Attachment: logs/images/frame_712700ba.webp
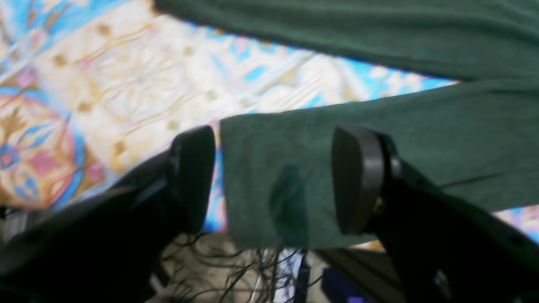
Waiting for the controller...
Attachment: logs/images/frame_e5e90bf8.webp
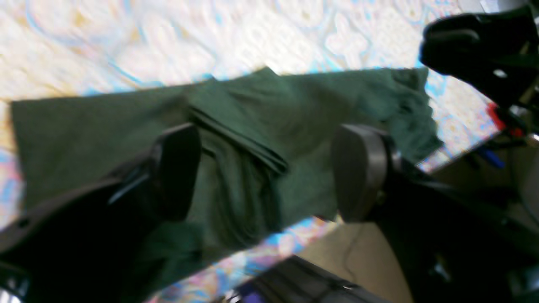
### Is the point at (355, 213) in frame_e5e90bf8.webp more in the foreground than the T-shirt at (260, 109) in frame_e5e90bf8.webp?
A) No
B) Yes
B) Yes

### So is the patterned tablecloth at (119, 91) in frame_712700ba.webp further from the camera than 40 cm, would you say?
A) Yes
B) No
B) No

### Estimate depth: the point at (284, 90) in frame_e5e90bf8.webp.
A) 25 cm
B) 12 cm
A) 25 cm

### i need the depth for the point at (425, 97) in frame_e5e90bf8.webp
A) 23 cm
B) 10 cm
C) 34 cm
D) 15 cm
C) 34 cm

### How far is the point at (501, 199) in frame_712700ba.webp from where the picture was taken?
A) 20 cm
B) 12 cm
A) 20 cm

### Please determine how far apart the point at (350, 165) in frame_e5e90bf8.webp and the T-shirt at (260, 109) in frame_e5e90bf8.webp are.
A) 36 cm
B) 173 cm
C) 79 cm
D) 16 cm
D) 16 cm

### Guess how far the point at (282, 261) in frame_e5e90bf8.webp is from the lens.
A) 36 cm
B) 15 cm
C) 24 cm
C) 24 cm

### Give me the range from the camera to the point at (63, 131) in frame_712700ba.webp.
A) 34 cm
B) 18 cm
B) 18 cm

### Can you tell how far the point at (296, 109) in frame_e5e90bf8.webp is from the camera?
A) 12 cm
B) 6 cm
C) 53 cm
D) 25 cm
D) 25 cm

